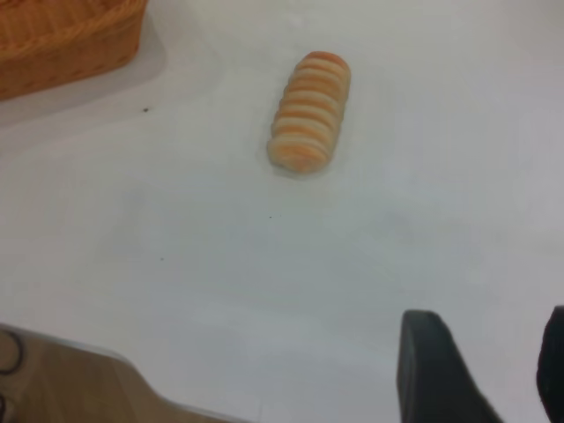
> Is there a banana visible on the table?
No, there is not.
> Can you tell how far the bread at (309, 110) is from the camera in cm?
50.6
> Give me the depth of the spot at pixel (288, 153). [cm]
49.2
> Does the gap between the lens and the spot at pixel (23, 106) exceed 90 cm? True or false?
False
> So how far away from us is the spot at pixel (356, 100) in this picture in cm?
57.1
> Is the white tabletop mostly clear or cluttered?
The white tabletop is mostly clear.
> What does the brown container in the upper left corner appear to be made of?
Wicker or a similar woven material.
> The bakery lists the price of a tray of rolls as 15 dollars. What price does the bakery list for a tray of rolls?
The listed price is 15 dollars.
